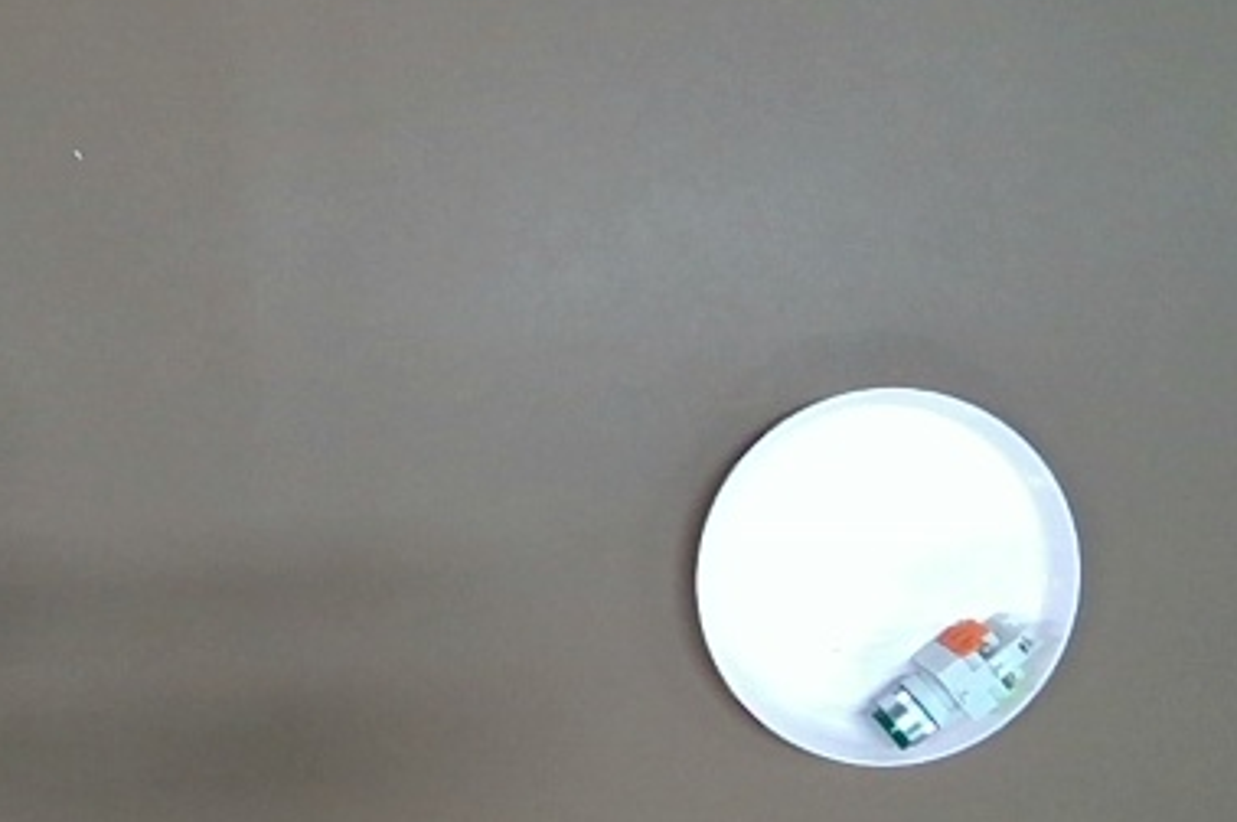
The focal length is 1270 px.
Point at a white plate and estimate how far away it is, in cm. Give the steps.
Location: (889, 517)
Opposite edges: (696, 577), (1078, 577)
Apparent size = 1078 - 696 = 382 px
Real size: about 18.5 cm
Depth = focal length * real size / apparent size = 1270 * 18.5 / 382 = 61.5 cm
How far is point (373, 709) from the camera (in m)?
0.637
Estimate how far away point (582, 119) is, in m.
0.613
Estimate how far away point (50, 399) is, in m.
0.631
